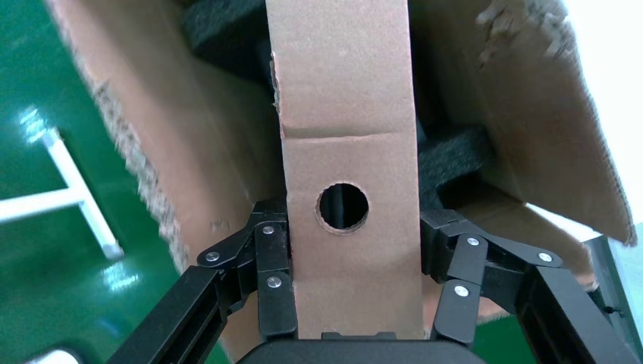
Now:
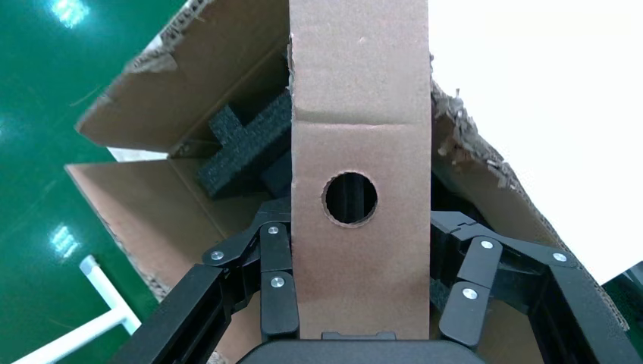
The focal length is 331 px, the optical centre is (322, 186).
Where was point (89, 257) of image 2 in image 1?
[54, 129]
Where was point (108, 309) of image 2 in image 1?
[65, 186]
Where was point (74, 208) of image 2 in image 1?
[44, 72]
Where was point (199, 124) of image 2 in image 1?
out of view
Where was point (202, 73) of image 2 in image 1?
out of view
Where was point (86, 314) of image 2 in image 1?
[40, 185]
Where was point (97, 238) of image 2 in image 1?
[66, 112]
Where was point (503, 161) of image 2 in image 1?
[562, 22]
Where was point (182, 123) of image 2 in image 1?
out of view
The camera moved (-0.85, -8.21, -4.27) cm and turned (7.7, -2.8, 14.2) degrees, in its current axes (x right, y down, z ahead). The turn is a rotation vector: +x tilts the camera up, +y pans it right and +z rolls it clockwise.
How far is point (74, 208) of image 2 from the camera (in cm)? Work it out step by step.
Same point in image 1: (44, 72)
Lens distortion: small
Without the rotation = (44, 72) rotated by (-7.7, 2.8, -14.2) degrees = (63, 187)
Shift in y = 187 - 208 = -21 px
Pixels from centre = 187 - 186 = 1 px
Depth = (focal length · move down - pixels from centre · move ahead) / shift = (331 · (-8.21) - 1 · (-4.27)) / (-21) = (-2717.51 - (-4.27)) / (-21) = -2713.24 / (-21) = 129.2 cm
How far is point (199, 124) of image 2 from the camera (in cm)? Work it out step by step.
Same point in image 1: out of view, so can't triangulate
Estimated depth ≈ 43.4 cm
